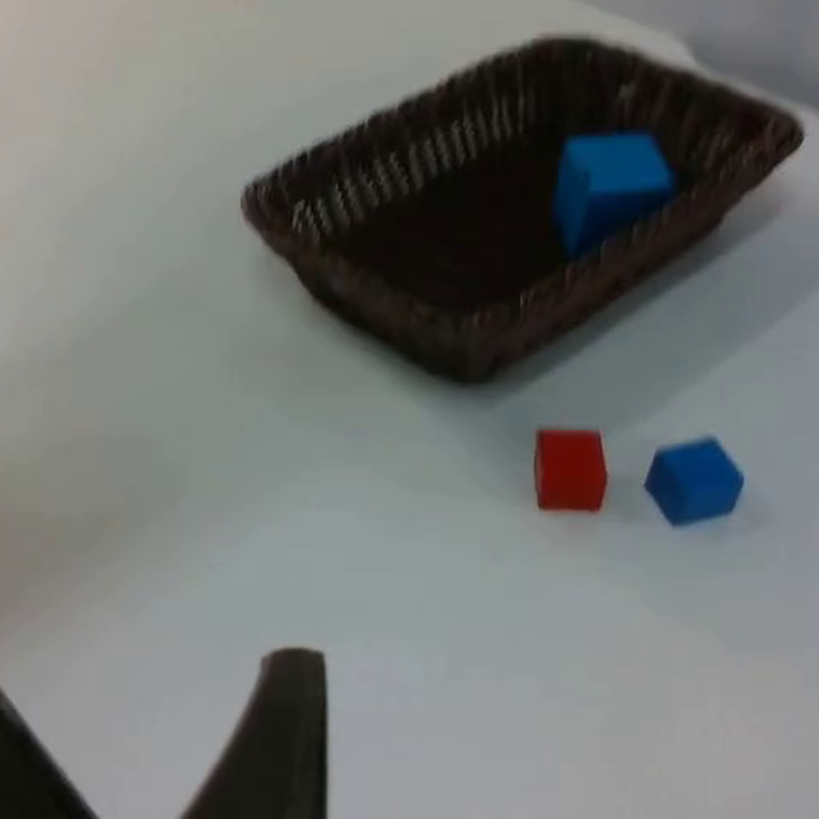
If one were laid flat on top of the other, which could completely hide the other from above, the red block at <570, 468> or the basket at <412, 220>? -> the basket
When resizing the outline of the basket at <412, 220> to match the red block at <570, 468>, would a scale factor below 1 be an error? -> no
